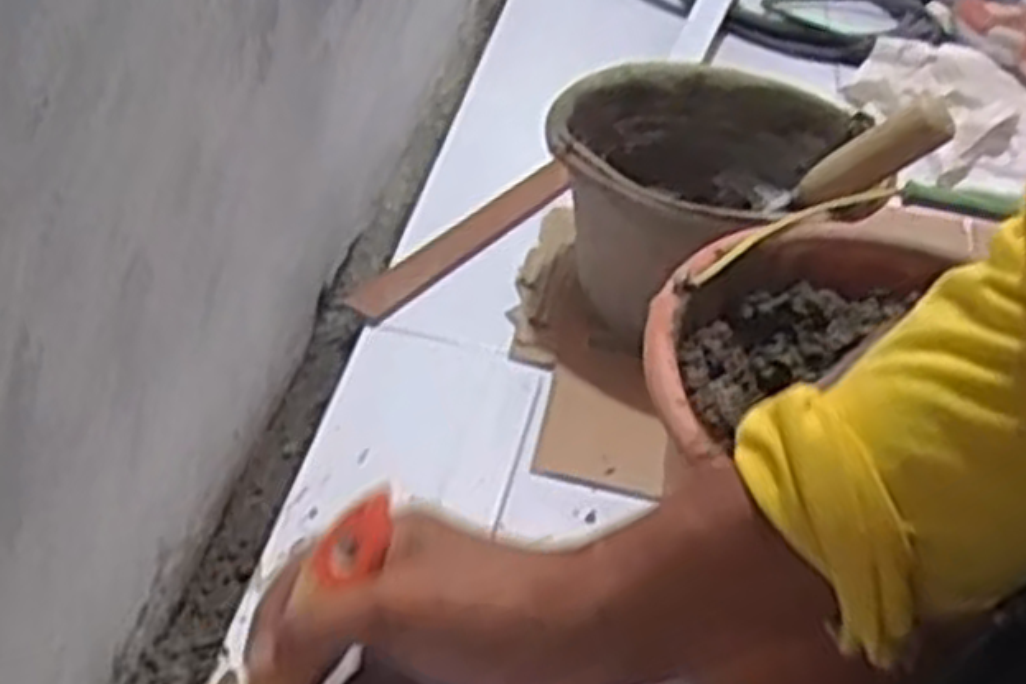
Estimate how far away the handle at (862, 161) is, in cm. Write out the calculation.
Edges: (792, 207), (948, 109)
Real size: about 12.2 cm
Size in pixels = sqrt((948 - 792)^2 + (207 - 109)^2) = 184 px
Focal length: about 1210 px
Distance = focal length * real size / size in pixels = 1210 * 12.2 / 184 = 80.2 cm
